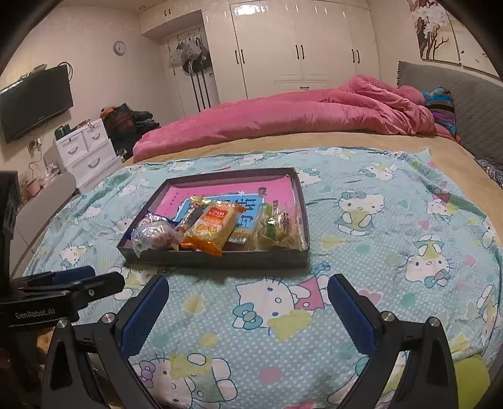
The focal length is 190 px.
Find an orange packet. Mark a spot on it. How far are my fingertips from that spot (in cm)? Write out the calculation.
Where the fingertips would meet: at (251, 273), depth ≈ 12.9 cm
Orange packet: at (208, 235), depth ≈ 23.1 cm
Forward = object depth − fingertip depth = 23.1 − 12.9 = 10.2 cm
Right of the fingertips ≈ -5.1 cm
Down from the fingertips ≈ -1.8 cm
Distance = √(forward² + right² + down²) = √(10.2² + (-5.1)² + (-1.8)²) = 11.5 cm
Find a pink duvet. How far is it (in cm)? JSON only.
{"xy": [365, 104], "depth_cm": 68.9}
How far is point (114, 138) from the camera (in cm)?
147.3
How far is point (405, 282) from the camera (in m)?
0.179
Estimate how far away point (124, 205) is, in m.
0.434
